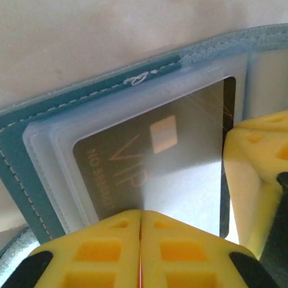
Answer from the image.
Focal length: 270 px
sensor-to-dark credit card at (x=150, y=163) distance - 0.085 metres
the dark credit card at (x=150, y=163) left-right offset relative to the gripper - right 0.003 metres
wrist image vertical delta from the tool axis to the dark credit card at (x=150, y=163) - up 0.024 metres
